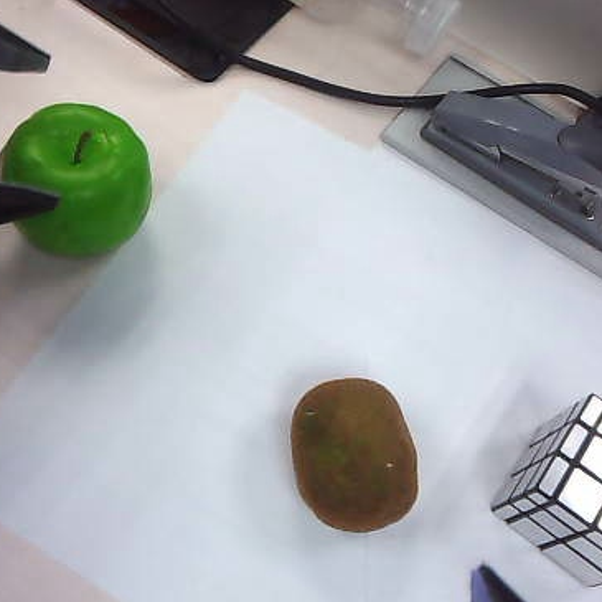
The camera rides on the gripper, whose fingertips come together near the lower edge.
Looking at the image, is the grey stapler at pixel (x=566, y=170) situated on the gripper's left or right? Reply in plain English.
Confirmed: right.
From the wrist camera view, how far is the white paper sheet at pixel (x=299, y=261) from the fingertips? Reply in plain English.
Close to 13.8 inches.
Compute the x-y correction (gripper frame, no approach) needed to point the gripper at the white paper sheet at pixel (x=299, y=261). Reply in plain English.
It's 1.3 inches right and 5.4 inches down in the gripper's frame.
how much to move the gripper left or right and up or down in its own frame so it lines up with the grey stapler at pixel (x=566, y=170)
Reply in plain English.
Aligning the claw with the grey stapler at pixel (x=566, y=170) in the tool frame takes 7.3 inches right and 3.5 inches down.
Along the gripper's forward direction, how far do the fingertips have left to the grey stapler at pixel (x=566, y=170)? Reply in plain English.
Around 13.7 inches forward.
